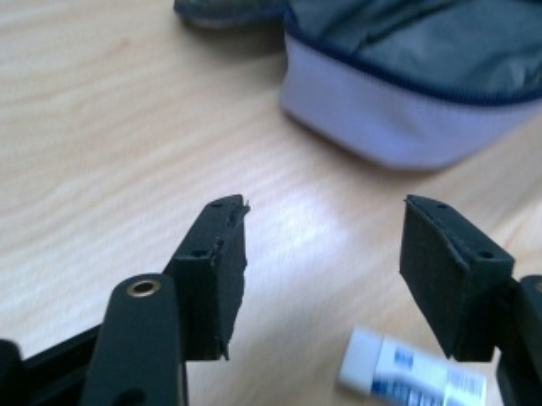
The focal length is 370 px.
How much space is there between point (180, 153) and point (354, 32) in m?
0.128

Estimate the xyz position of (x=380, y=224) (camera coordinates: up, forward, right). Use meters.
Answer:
(-0.009, 0.154, 0.047)

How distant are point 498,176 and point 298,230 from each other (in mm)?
102

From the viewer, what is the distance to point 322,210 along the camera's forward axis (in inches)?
6.22

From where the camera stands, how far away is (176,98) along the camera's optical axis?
0.197 meters

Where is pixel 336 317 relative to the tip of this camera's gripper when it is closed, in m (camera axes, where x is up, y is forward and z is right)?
(-0.035, 0.020, 0.008)

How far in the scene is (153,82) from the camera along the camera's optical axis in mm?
204

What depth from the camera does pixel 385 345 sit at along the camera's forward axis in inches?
4.53

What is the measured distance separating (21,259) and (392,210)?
0.489 ft

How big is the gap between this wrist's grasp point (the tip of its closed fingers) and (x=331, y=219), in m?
0.045

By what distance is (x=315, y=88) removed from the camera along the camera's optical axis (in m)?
0.158

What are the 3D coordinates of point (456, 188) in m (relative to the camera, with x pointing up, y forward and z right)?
(0.007, 0.166, 0.086)

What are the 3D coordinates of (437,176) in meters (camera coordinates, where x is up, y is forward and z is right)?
(0.012, 0.170, 0.079)

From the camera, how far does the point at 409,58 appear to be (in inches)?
8.36

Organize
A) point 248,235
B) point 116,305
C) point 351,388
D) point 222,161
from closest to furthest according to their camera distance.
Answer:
1. point 116,305
2. point 351,388
3. point 248,235
4. point 222,161

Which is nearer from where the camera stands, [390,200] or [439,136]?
[439,136]

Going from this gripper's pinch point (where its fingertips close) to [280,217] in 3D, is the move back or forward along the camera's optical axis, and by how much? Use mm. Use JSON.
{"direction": "forward", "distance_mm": 44}

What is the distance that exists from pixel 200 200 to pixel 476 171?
0.131 m

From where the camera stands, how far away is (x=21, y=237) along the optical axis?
14.6 centimetres

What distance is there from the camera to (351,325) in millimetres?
130

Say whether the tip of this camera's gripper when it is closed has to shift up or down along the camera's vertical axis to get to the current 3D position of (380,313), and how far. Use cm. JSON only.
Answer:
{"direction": "down", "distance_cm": 3.4}

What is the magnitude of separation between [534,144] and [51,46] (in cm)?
27.6

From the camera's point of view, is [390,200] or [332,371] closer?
[332,371]

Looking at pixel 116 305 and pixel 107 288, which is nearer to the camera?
pixel 116 305

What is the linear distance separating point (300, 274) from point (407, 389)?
0.053 metres

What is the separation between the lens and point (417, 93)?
12.7 cm

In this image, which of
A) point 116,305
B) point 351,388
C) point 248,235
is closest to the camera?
point 116,305
